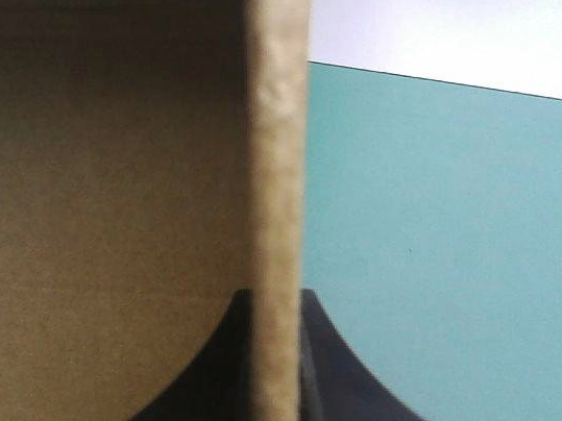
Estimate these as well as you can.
[INFO] point x=465, y=369 camera range (m): 0.45
[INFO] point-to-point distance point x=187, y=288–point x=143, y=13 (m): 0.09
[INFO] point x=143, y=13 depth from viewpoint (m): 0.16
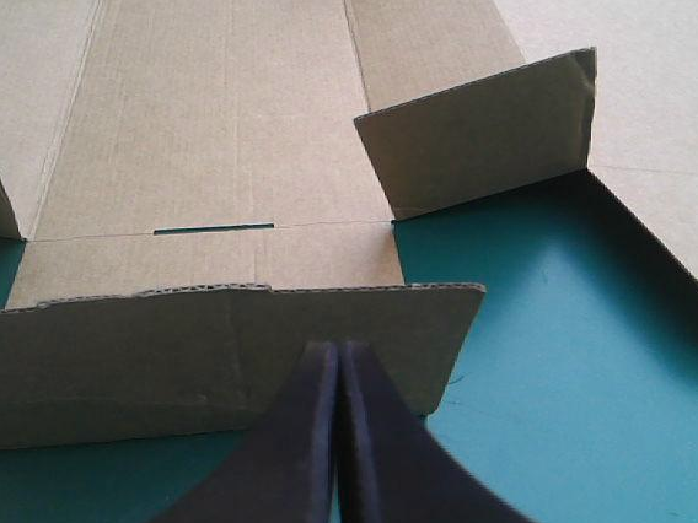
[INFO] point x=25, y=150 camera range (m): 0.32
[INFO] point-to-point distance point x=639, y=394–point x=428, y=216 (m): 0.12
[INFO] point x=568, y=490 depth from viewpoint (m): 0.23
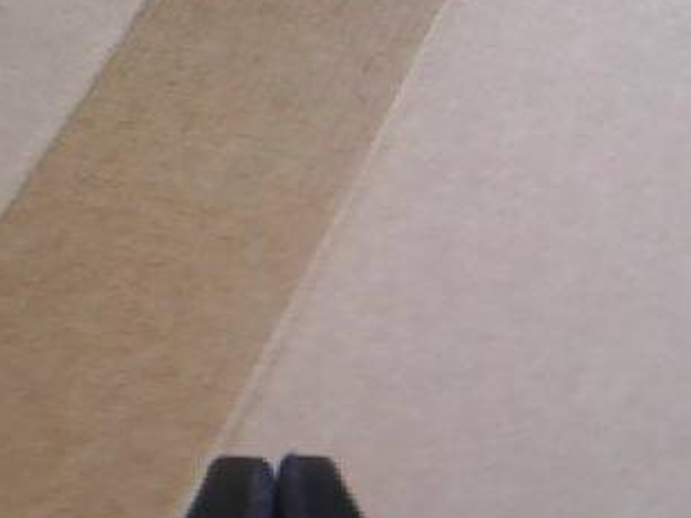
[INFO] point x=342, y=424 camera range (m): 0.28
[INFO] point-to-point distance point x=277, y=198–point x=342, y=424 (m): 0.08
[INFO] point x=548, y=128 depth from viewpoint (m): 0.36
